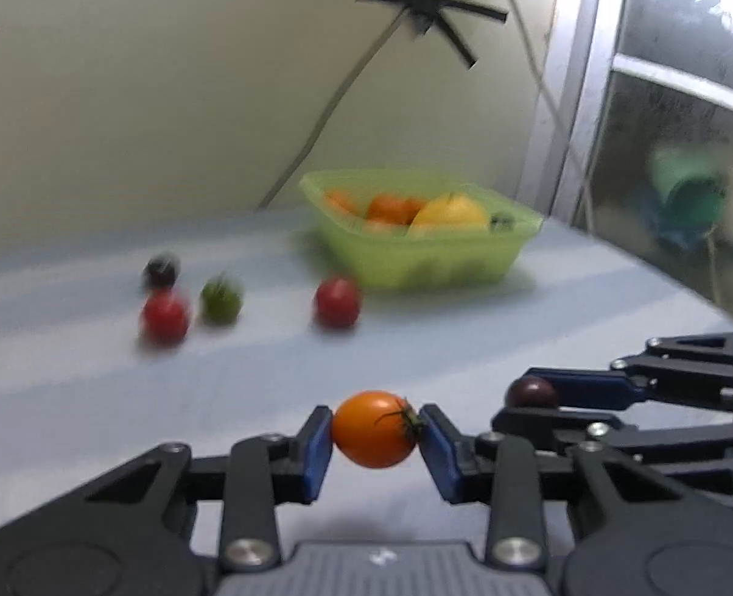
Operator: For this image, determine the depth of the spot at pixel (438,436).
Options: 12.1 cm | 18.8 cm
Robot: 12.1 cm
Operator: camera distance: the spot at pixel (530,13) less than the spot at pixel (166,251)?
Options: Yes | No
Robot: No
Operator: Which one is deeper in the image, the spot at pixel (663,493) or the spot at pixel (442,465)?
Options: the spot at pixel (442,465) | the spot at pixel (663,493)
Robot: the spot at pixel (442,465)
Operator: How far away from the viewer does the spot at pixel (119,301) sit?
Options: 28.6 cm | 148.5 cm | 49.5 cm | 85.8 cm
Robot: 28.6 cm
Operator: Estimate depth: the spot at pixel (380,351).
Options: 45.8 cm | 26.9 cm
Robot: 26.9 cm
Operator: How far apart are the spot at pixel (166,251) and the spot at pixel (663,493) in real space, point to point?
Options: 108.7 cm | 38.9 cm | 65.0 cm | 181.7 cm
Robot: 38.9 cm
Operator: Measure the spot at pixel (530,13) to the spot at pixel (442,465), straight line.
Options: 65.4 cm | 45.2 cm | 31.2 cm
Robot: 65.4 cm
